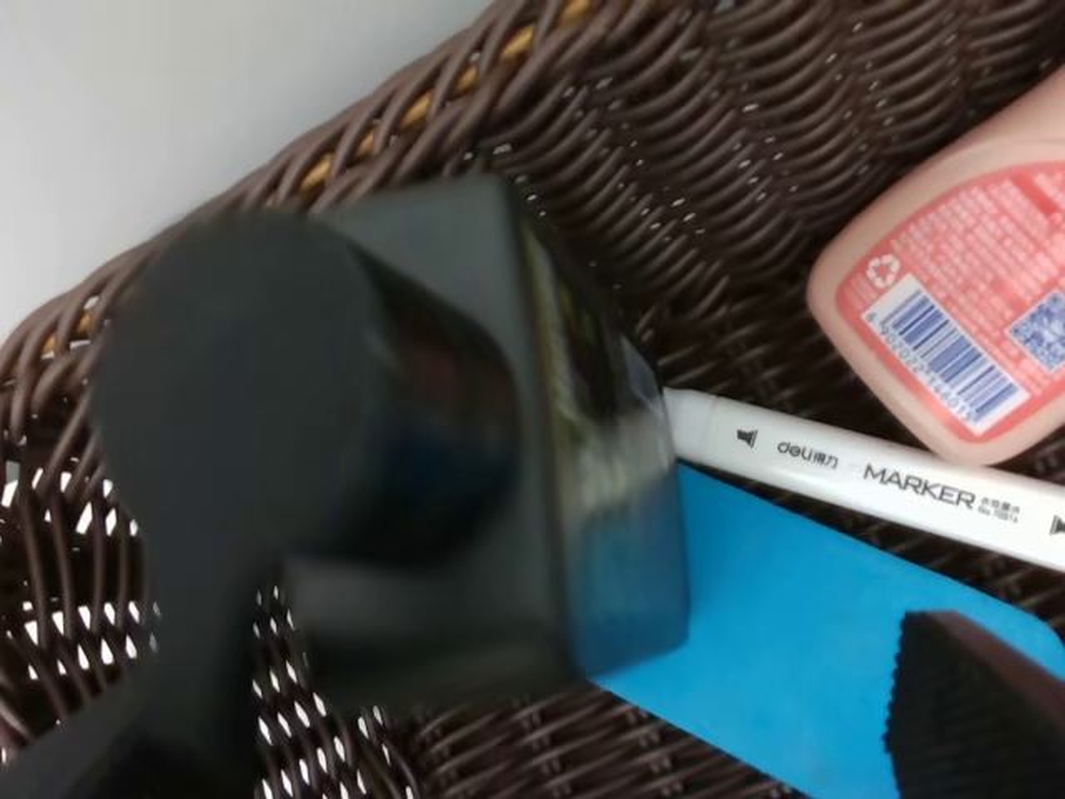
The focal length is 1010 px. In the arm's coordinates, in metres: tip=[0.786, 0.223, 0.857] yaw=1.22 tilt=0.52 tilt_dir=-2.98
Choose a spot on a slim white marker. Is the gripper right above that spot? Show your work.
Slim white marker: pixel (866, 480)
Going straight down, the gripper lands at: (569, 653)
Offset right in the picture ≈ 0.039 m
Offset up in the picture ≈ 0.018 m
Picture right, in the arm's axes = (cos(yaw), sin(yaw)) = (cos(1.22), sin(1.22)) = (0.344, 0.939)
Picture up, in the arm's axes = (-sin(yaw), cos(yaw)) = (-0.939, 0.344)
Move = offset right × picture right + offset up × picture up = 0.039 × (0.344, 0.939) + 0.018 × (-0.939, 0.344) = (-0.003, 0.043) m
New position = tip + move = (0.786, 0.223) + (-0.003, 0.043) = (0.783, 0.266) m
Distance to move = √((-0.003)² + 0.043²) = 0.043 m
Lined up (within 0.02 m)? 0.043 ≥ 0.02, so no
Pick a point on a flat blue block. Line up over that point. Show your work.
Flat blue block: pixel (799, 640)
Going straight down, the gripper lands at: (569, 653)
Offset right in the picture ≈ 0.025 m
Offset up in the picture ≈ -0.014 m
Picture right, in the arm's axes = (cos(yaw), sin(yaw)) = (cos(1.22), sin(1.22)) = (0.344, 0.939)
Picture up, in the arm's axes = (-sin(yaw), cos(yaw)) = (-0.939, 0.344)
Move = offset right × picture right + offset up × picture up = 0.025 × (0.344, 0.939) + (-0.014) × (-0.939, 0.344) = (0.022, 0.019) m
New position = tip + move = (0.786, 0.223) + (0.022, 0.019) = (0.808, 0.242) m
Distance to move = √(0.022² + 0.019²) = 0.029 m
Lined up to begin with (within 0.02 m)? 0.029 ≥ 0.02, so no
